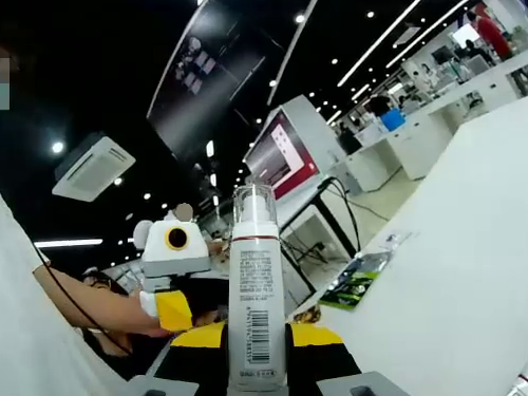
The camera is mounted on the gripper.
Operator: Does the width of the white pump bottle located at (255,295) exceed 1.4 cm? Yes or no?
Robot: Yes.
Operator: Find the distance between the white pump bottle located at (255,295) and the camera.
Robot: Close to 11.0 cm.
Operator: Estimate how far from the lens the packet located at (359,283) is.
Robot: 38.6 cm.
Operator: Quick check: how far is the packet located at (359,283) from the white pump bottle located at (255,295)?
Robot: Around 34.6 cm, point to point.
